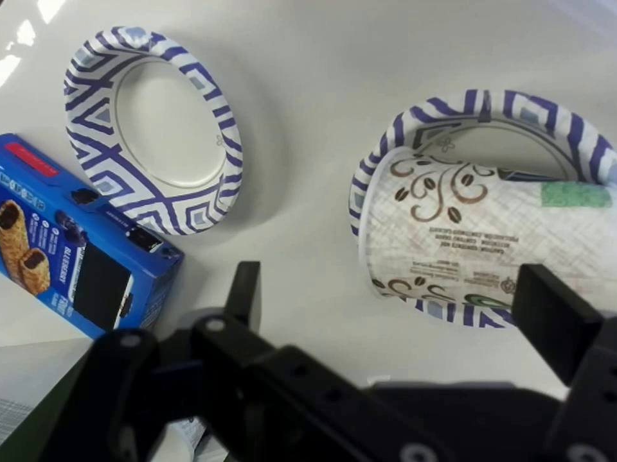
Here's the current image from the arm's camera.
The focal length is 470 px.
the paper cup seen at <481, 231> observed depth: 21 cm
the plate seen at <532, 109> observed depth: 23 cm
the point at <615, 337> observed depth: 11 cm
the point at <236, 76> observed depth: 32 cm
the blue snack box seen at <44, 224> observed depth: 41 cm
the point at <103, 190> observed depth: 37 cm
